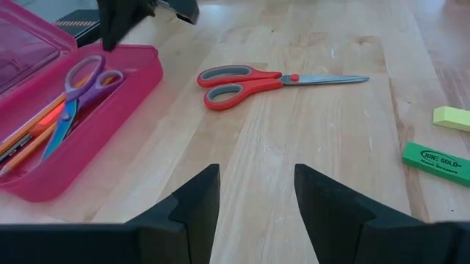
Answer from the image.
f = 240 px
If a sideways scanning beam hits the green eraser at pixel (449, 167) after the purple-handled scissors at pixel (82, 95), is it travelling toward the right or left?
right
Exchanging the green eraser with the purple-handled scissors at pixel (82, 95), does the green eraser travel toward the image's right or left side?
left
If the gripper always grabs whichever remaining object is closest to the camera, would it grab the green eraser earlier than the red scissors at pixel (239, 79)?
yes
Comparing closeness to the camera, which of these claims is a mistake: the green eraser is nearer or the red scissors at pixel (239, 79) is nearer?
the red scissors is nearer
